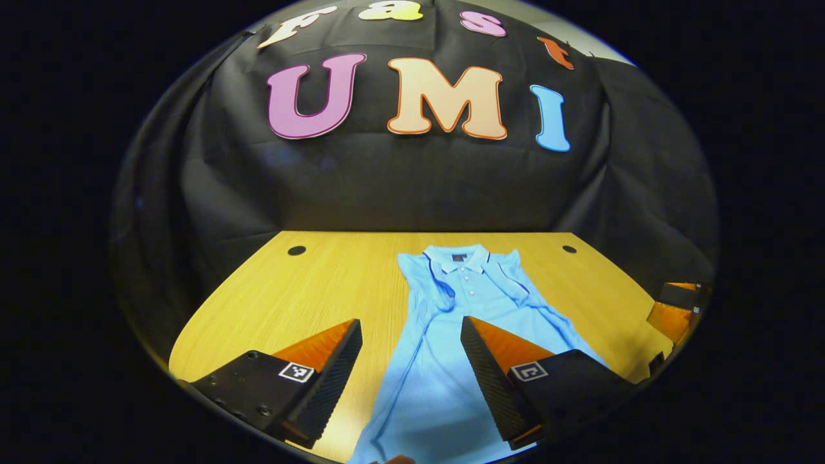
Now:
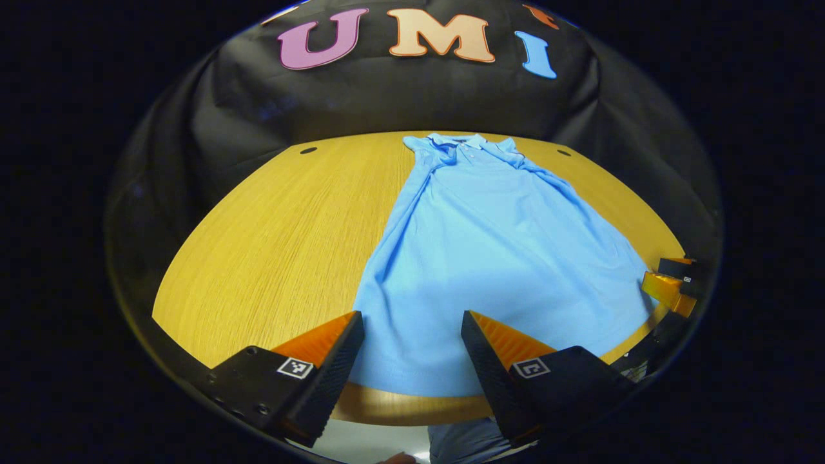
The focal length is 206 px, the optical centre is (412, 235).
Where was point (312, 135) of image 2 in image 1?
[303, 224]
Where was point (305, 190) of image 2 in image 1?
[287, 331]
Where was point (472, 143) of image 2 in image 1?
[473, 262]
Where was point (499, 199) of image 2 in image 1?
hidden
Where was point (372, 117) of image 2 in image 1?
[366, 213]
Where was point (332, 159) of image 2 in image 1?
[317, 278]
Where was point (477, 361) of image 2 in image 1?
on the gripper
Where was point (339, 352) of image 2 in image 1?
on the gripper
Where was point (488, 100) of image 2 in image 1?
[495, 194]
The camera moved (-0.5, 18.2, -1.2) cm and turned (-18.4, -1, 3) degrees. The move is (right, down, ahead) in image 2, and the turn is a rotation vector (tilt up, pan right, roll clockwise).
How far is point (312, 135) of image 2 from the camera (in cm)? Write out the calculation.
Same point in image 1: (303, 224)
Lens distortion: too large to triangulate
Depth ≈ 57.6 cm
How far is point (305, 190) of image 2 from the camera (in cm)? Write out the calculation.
Same point in image 1: (287, 331)
Lens distortion: too large to triangulate
Depth ≈ 31.1 cm
